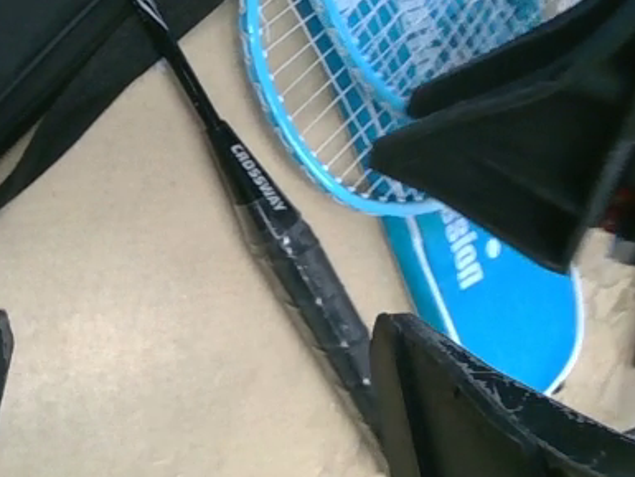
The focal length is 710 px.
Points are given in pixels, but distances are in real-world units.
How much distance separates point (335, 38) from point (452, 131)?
76 mm

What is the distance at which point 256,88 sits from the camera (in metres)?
0.276

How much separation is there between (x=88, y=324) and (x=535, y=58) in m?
0.188

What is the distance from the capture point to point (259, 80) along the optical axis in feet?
0.894

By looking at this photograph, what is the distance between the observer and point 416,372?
13.5 cm

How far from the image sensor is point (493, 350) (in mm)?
387

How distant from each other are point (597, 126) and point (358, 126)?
119mm

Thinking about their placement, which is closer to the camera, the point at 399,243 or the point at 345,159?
the point at 345,159

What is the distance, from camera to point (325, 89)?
1.000 ft

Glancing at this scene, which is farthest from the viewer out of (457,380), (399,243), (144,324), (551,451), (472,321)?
(472,321)

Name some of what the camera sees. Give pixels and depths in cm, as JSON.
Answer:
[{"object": "black racket", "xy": [254, 177], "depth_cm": 27.2}]

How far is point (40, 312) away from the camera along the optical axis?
24.1 cm

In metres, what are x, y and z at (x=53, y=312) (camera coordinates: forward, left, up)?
(0.244, 0.094, -0.026)

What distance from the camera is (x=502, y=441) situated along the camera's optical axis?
96 millimetres

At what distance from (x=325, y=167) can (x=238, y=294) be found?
0.066m

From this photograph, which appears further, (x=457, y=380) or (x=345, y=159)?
(x=345, y=159)

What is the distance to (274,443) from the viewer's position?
0.319 meters

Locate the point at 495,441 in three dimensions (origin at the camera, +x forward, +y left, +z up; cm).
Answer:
(9.7, -2.3, -2.7)
